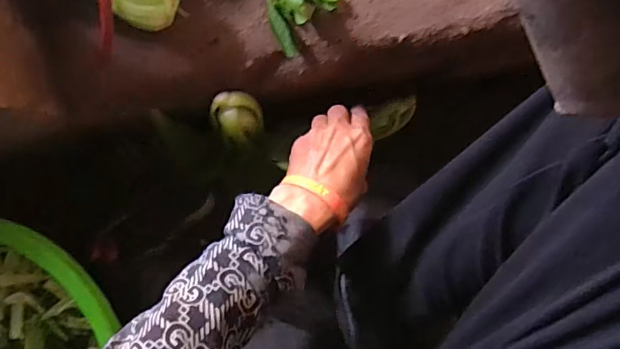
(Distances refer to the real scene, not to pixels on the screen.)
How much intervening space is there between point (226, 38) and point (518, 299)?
313 mm

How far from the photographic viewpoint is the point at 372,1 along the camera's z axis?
422mm

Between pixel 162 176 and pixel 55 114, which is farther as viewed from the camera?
pixel 162 176

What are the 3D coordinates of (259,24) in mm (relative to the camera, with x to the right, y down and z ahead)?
(-46, -136, 424)

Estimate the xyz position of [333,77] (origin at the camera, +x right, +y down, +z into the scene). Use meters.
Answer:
(0.021, -0.093, 0.453)

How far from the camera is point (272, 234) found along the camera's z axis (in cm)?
35.0

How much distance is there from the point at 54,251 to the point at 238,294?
0.234 metres

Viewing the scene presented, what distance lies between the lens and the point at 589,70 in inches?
6.96

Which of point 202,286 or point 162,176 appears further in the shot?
point 162,176

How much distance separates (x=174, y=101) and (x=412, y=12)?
9.53 inches

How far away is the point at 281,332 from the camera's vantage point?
477 mm

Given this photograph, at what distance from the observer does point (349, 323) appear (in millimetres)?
493

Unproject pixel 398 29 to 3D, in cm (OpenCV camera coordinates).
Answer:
(7.8, -13.0, 42.6)

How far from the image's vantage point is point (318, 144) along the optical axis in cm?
41.3

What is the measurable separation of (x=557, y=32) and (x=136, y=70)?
36.8 centimetres

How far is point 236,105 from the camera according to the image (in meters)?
0.450

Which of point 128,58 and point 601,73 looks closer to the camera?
point 601,73

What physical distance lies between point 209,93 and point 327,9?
0.138 m

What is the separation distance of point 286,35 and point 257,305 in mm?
233

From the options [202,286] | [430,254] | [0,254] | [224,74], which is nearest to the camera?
[202,286]

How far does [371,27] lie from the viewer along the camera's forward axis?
0.425m

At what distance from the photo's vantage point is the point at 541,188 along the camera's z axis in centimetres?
30.4

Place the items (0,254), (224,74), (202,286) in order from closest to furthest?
1. (202,286)
2. (224,74)
3. (0,254)
